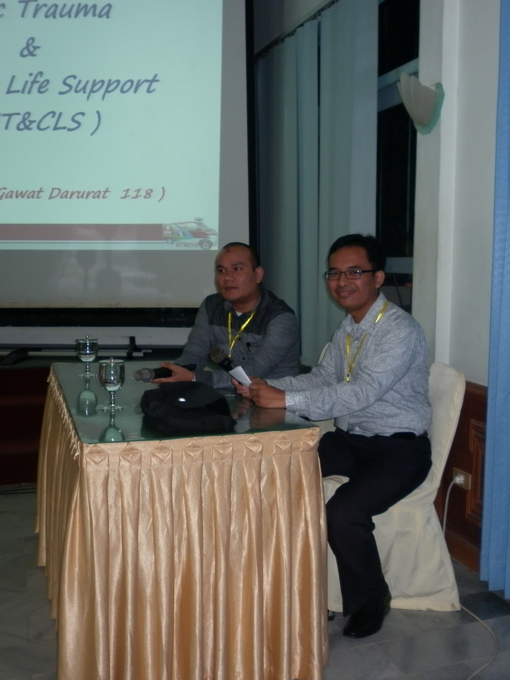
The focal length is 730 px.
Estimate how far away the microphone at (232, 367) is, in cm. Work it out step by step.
Edges: (210, 349), (251, 382)
Physical size across the view ≈ 17.6 cm
Size in the image = √((251 − 210)² + (382 − 349)²) = 53 px
Depth = focal length × physical size / size in the image = 730 × 17.6 / 53 = 242.4 cm
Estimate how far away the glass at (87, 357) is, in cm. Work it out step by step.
Edges: (86, 335), (86, 381)
Physical size across the view ≈ 18.9 cm
Size in the image = 381 − 335 = 46 px
Depth = focal length × physical size / size in the image = 730 × 18.9 / 46 = 299.9 cm
